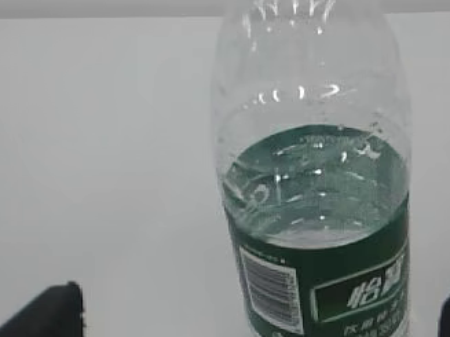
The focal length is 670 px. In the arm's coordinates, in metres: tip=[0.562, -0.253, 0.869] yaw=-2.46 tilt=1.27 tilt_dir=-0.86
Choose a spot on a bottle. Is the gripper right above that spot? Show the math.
Bottle: at (311, 142)
Where the gripper would land: below the image
Offset right in the image ≈ 0.015 m
Offset up in the image ≈ 0.065 m
Image right, in the arm's axes = (cos(yaw), sin(yaw)) = (cos(-2.46), sin(-2.46)) = (-0.777, -0.630)
Image up, in the arm's axes = (-sin(yaw), cos(yaw)) = (0.630, -0.777)
Move = offset right × image right + offset up × image up = 0.015 × (-0.777, -0.630) + 0.065 × (0.630, -0.777) = (0.029, -0.060) m
Goal = tip + move = (0.562, -0.253) + (0.029, -0.060) = (0.591, -0.313) m
Distance to move = √(0.029² + (-0.060)²) = 0.067 m
Lined up (within 0.02 m)? 0.067 ≥ 0.02, so no
